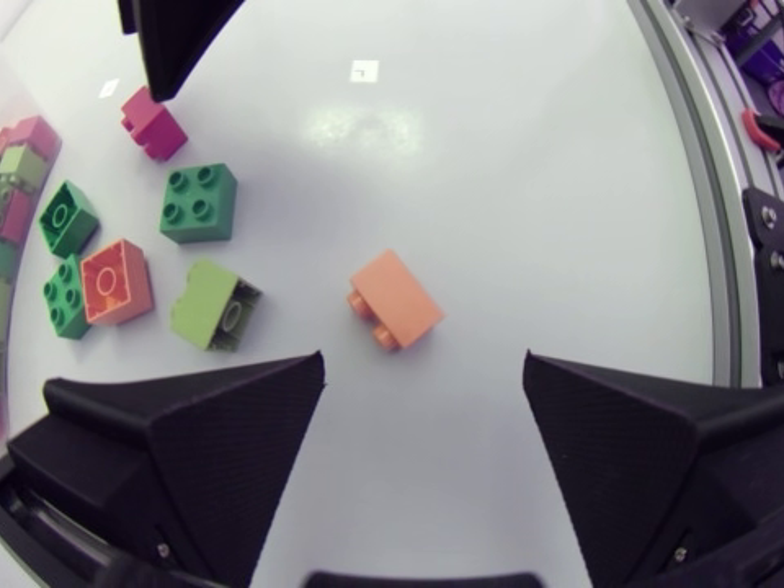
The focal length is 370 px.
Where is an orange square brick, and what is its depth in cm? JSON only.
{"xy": [389, 299], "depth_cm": 13.2}
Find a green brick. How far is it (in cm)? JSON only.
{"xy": [203, 187], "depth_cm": 14.3}
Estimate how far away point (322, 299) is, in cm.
15.7
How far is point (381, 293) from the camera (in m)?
0.133
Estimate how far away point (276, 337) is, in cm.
15.1
